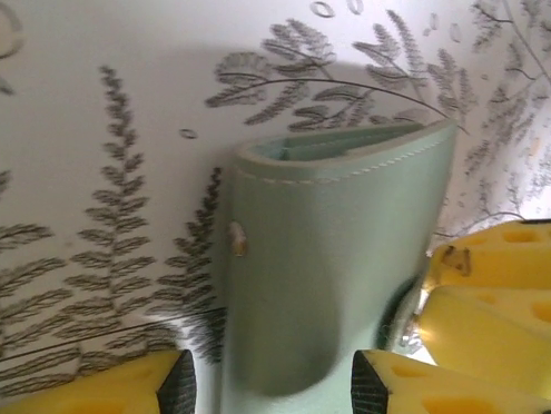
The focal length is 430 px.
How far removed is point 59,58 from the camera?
6.1 cm

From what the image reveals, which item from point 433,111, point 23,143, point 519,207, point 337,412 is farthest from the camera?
point 519,207

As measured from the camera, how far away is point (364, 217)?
84mm

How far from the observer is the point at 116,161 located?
0.071m

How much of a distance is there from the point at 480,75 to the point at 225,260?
110 millimetres

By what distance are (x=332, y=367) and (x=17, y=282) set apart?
6.7 centimetres

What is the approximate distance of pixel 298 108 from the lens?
95 mm

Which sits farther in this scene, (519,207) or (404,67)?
(519,207)

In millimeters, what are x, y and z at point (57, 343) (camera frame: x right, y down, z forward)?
(-38, 24, 75)

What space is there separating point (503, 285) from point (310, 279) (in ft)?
0.271

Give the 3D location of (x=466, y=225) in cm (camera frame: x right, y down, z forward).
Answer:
(8.0, 0.8, 18.3)

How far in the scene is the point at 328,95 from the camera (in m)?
0.100

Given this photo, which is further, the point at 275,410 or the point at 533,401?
the point at 275,410

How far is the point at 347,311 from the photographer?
0.093m

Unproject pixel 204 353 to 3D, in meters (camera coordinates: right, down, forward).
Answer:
(-0.017, 0.034, 0.101)

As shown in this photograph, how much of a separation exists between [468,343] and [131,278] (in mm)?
80

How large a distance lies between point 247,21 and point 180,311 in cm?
5.9

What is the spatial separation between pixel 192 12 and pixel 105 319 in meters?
0.057

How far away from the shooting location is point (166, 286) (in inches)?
3.42

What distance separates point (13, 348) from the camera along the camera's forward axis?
70 mm

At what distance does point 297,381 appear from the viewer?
9.3cm

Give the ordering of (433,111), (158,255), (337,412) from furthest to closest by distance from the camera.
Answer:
(433,111) > (337,412) > (158,255)

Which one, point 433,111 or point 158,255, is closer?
point 158,255
